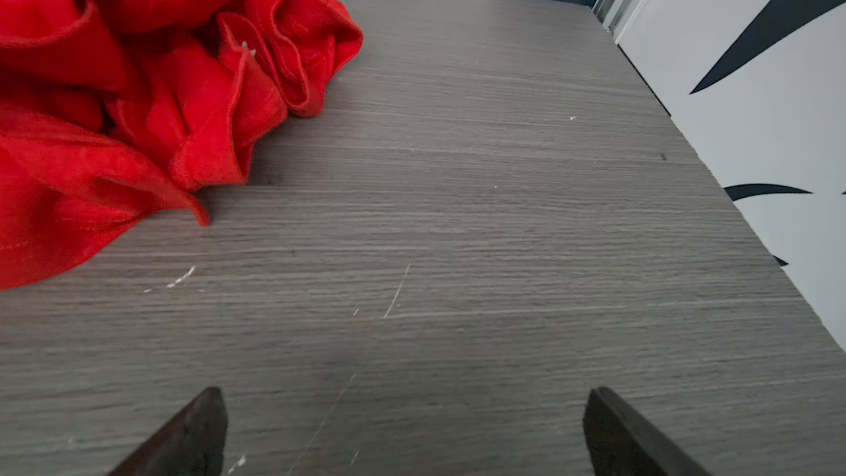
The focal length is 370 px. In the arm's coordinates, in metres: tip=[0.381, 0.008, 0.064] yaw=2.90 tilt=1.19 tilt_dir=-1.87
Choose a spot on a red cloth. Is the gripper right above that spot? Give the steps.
Red cloth: at (93, 99)
Where the gripper would land: (386, 445)
Error right in the picture ≈ -0.134 m
Error up in the picture ≈ 0.111 m
Picture right, in the arm's axes = (cos(yaw), sin(yaw)) = (cos(2.90), sin(2.90)) = (-0.971, 0.239)
Picture up, in the arm's axes = (-sin(yaw), cos(yaw)) = (-0.239, -0.971)
Move = error right * picture right + error up * picture up = -0.134 * (-0.971, 0.239) + 0.111 * (-0.239, -0.971) = (0.104, -0.140) m
Target = tip + move = (0.381, 0.008) + (0.104, -0.140) = (0.485, -0.132) m
Length of the move = sqrt(0.104^2 + (-0.140)^2) = 0.174 m
Lined up (within 0.02 m)? 0.174 >= 0.02, so no
